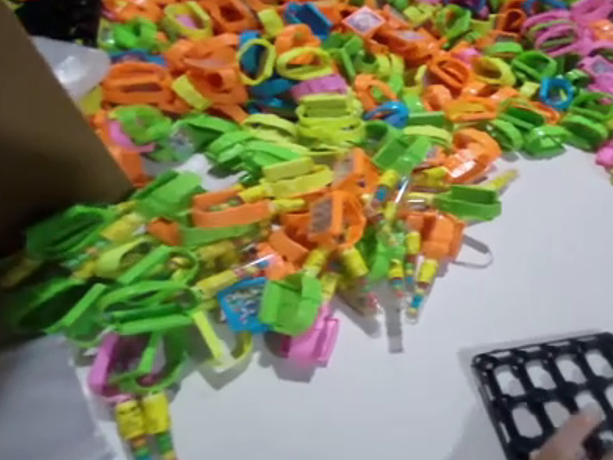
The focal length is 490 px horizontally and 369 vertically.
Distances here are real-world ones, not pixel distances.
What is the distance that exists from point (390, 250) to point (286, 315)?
101 mm

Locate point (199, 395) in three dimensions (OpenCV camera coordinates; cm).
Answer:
(-6.7, 14.7, 35.9)

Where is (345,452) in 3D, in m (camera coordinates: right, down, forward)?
(0.028, 0.185, 0.319)

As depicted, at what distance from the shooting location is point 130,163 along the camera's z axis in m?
0.469

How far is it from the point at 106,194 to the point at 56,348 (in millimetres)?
153

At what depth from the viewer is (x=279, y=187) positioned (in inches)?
15.40

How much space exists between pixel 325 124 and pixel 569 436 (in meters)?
0.384

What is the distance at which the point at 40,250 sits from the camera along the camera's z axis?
403 mm

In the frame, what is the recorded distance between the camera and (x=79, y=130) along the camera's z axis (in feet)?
1.212

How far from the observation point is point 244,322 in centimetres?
36.8

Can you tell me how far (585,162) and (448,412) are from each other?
15.14 inches

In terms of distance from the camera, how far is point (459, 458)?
0.307 metres

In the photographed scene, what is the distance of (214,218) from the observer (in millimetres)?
371

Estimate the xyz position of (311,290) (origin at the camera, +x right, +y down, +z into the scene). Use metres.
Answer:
(0.007, 0.054, 0.348)

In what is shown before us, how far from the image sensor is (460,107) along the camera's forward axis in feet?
1.749

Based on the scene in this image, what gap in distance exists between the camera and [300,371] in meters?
0.356
